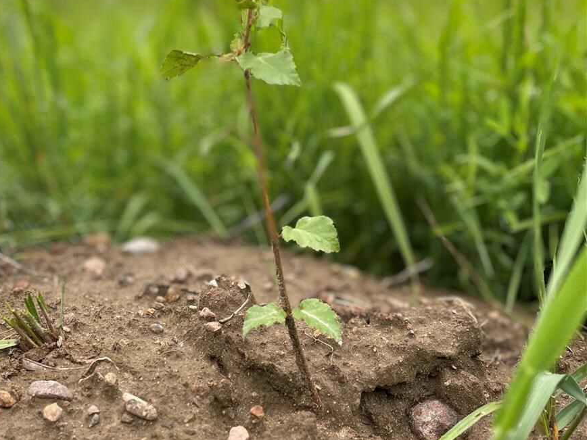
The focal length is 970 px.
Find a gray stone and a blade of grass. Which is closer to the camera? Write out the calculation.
Gray stone: at (431, 419), depth: about 39.3 cm
Blade of grass: at (375, 168), depth: about 53.5 cm
Depths: 39.3 < 53.5
Closer to the camera: gray stone
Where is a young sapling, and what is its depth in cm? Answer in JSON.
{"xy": [270, 70], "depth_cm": 33.8}
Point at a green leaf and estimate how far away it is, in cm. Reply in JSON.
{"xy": [454, 432], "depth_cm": 35.7}
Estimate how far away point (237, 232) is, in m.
0.618
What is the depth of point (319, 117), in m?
0.610
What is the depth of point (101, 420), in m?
0.365
